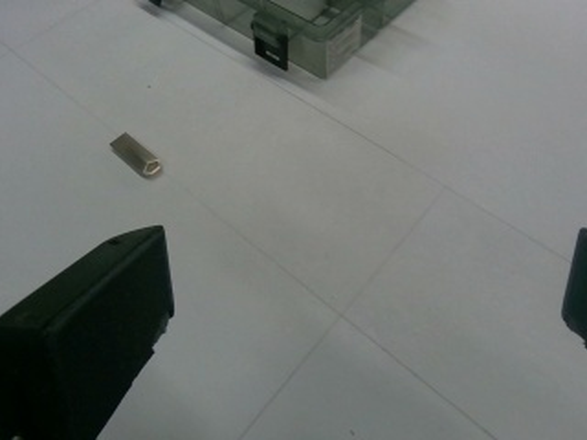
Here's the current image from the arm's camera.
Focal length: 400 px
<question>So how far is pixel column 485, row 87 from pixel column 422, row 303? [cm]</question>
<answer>15.3 cm</answer>
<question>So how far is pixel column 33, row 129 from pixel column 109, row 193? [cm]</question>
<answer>7.8 cm</answer>
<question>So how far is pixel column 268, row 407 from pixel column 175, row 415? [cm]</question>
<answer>4.1 cm</answer>
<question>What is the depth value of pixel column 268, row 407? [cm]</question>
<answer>17.5 cm</answer>
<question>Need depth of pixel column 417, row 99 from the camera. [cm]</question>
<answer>24.7 cm</answer>
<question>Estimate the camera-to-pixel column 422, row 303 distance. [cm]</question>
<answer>18.8 cm</answer>
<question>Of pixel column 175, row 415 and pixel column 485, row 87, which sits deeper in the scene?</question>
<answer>Pixel column 485, row 87</answer>
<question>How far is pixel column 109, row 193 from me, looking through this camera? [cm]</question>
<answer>23.7 cm</answer>
